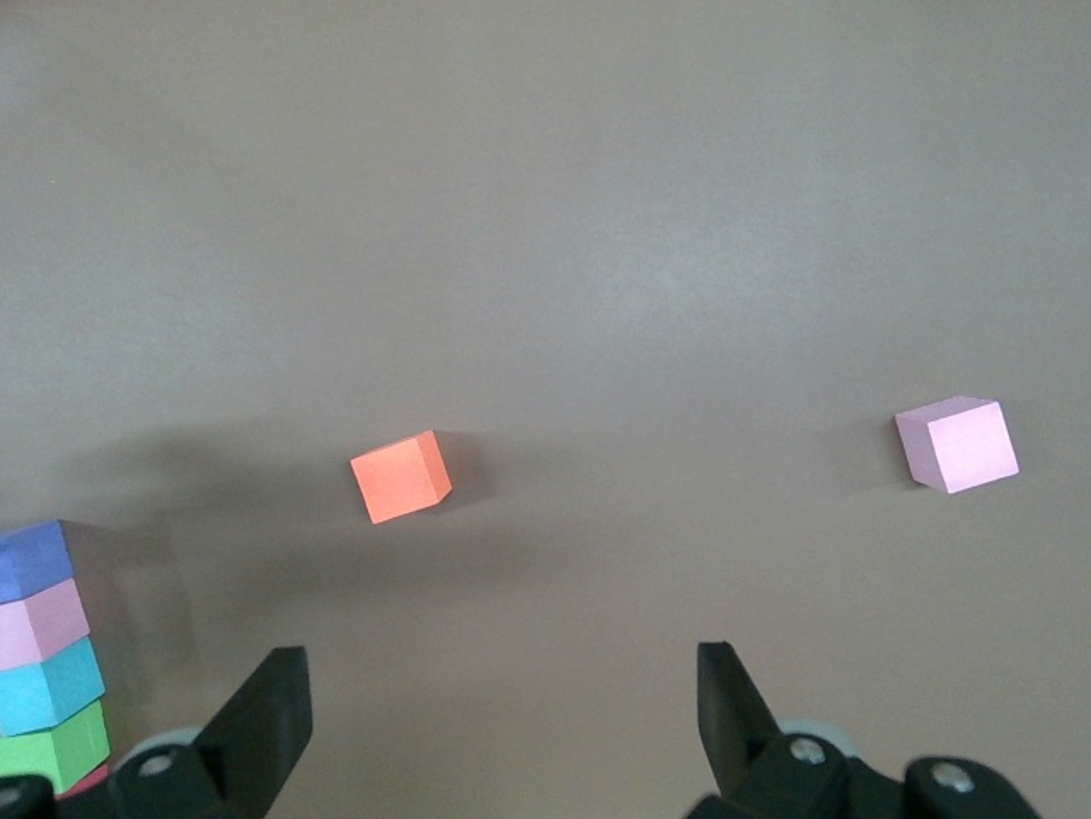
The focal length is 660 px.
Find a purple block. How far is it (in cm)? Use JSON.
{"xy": [36, 563], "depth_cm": 61.8}
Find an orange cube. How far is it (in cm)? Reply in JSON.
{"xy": [403, 478], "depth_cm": 56.1}
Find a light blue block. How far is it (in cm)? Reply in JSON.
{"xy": [46, 691], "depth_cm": 60.4}
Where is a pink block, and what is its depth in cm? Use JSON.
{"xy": [957, 442], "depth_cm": 52.8}
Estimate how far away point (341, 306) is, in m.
0.609
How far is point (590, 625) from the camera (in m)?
0.625
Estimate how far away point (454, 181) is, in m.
0.592
